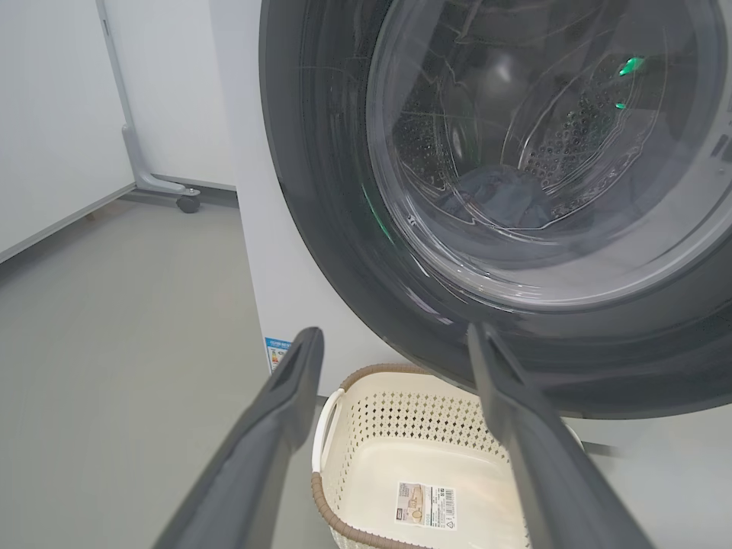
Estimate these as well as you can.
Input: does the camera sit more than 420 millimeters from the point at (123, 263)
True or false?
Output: True
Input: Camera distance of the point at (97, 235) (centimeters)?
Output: Approximately 91 centimeters
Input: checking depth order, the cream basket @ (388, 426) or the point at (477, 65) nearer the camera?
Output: The point at (477, 65)
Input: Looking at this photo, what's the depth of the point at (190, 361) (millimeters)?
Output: Approximately 633 millimeters
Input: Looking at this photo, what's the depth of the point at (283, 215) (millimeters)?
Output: Approximately 388 millimeters
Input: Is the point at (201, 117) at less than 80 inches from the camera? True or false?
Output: True
